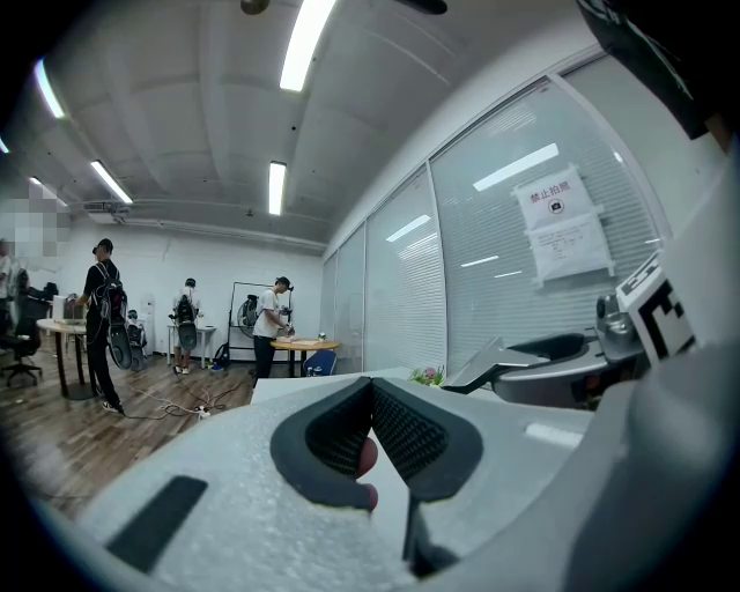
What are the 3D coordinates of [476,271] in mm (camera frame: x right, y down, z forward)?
(586, -122, 875)

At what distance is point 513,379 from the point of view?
0.107m

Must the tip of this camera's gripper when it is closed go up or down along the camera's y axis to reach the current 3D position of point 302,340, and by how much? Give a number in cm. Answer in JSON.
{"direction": "down", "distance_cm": 65.5}

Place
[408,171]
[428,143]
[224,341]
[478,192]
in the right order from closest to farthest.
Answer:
[478,192] < [428,143] < [408,171] < [224,341]

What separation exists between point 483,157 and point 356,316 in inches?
76.96

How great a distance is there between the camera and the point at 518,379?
0.103 m

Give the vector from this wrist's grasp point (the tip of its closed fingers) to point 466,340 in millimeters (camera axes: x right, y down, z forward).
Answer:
(528, 213, 780)

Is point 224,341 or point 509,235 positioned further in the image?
point 224,341

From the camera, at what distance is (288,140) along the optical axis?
6.815ft

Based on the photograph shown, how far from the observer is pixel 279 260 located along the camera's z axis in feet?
12.285

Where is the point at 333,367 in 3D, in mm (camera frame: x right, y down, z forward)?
(-308, 615, 1369)

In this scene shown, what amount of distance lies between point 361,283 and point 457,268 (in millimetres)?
1307

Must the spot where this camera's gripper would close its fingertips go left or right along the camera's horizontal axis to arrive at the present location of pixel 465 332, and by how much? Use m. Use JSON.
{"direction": "right", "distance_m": 0.526}

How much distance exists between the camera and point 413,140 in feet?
4.756

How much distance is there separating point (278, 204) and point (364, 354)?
2621 mm

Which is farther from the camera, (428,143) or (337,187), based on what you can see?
(337,187)

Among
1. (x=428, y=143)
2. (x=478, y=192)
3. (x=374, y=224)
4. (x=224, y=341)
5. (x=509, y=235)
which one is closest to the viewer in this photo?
(x=509, y=235)

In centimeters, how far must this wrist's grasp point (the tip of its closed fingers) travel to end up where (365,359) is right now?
185.3

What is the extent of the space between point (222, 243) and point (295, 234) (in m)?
1.718

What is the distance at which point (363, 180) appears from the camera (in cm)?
246.0

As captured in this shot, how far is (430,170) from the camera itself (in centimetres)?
120.5

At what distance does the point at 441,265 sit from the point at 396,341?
730mm

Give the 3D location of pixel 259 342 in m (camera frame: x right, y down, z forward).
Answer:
(-1.541, 0.692, 2.142)

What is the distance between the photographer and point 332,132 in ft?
6.443

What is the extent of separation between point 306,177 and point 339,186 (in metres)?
0.648

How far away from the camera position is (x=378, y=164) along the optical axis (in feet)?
6.793

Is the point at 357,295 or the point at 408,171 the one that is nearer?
the point at 408,171
